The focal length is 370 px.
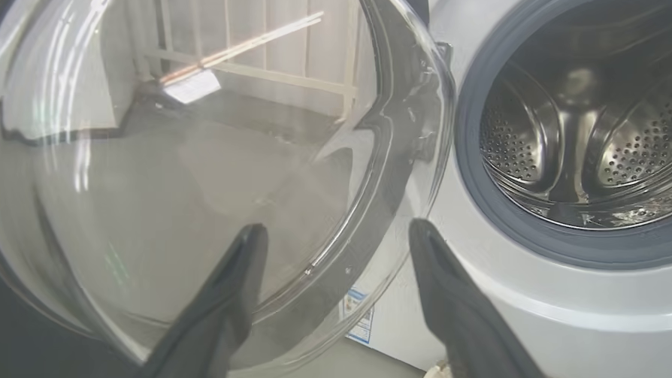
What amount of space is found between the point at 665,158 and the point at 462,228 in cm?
42.9

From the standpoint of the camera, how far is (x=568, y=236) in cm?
43.9

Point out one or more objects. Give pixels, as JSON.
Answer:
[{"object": "door glass", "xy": [167, 128]}]

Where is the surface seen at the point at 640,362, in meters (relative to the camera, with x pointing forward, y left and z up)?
(0.433, -0.366, -0.210)

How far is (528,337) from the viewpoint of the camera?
486 mm

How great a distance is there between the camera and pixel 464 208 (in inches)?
18.31

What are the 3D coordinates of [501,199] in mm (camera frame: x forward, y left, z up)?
(442, -200, -14)

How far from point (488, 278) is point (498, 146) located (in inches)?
11.96

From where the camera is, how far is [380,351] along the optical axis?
0.62 meters

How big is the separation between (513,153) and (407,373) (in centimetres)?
43.8

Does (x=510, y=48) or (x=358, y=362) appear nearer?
(x=510, y=48)

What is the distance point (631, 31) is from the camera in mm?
529

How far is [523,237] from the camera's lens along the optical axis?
45.0 centimetres

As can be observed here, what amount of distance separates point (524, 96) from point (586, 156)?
159 mm

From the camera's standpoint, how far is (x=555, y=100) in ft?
2.08

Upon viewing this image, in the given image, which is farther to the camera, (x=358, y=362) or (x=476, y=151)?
(x=358, y=362)

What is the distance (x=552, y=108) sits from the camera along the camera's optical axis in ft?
2.11
